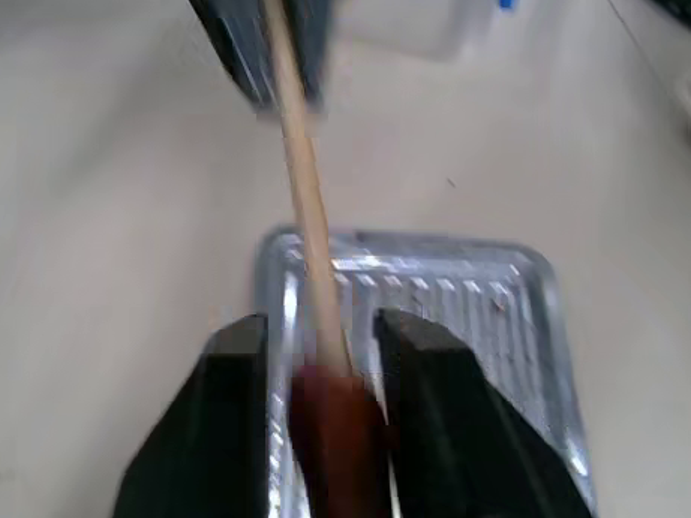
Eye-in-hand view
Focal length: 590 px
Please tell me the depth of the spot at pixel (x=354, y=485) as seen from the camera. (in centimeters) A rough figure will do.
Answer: 8 cm.
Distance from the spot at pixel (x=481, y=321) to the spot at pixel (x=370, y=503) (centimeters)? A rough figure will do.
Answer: 21 cm.
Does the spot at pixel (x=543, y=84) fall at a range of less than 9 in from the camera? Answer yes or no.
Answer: No.
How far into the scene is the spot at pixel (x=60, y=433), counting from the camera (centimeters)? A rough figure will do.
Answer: 24 cm.
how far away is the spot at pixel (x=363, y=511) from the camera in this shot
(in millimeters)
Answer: 78 mm.
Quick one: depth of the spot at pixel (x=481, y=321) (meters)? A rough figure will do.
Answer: 0.28 m.
